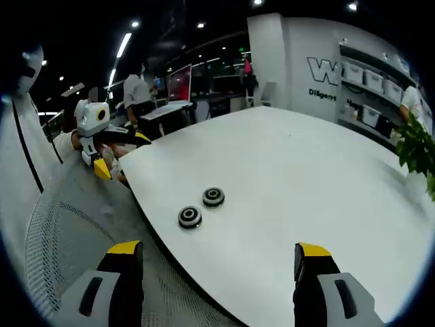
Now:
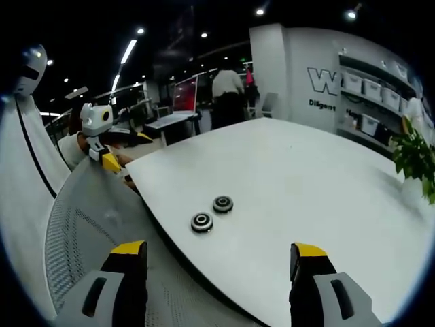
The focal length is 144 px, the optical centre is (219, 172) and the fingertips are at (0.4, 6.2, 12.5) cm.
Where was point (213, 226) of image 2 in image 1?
[201, 221]
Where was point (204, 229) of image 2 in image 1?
[193, 225]
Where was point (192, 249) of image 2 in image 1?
[179, 245]
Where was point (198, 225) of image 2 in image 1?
[186, 221]
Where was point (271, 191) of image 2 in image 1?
[266, 182]
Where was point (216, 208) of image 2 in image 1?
[206, 201]
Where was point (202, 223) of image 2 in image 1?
[189, 218]
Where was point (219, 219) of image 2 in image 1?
[209, 213]
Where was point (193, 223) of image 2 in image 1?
[180, 218]
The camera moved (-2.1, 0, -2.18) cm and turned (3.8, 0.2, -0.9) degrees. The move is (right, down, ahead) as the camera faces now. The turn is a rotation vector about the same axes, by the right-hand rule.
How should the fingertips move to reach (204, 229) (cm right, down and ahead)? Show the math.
Same point in image 1: (193, 225)
Lens distortion: too large to triangulate
Estimated depth ≈ 24.8 cm
Right of the camera ≈ -2.7 cm
Down from the camera ≈ 10.4 cm
Offset = (right, down, depth) - fingertips = (-2.7, 10.4, 24.8) - (0.4, 6.2, 12.5) = (-3.1, 4.2, 12.3) cm
Would closing now pinch that exact spot? no
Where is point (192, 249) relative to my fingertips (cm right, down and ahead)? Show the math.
Same point in image 1: (179, 245)
Lens distortion: too large to triangulate
Estimated depth ≈ 22.5 cm
Right of the camera ≈ -4.8 cm
Down from the camera ≈ 13.5 cm
Offset = (right, down, depth) - fingertips = (-4.8, 13.5, 22.5) - (0.4, 6.2, 12.5) = (-5.2, 7.3, 10.0) cm
Would closing now pinch that exact spot? no
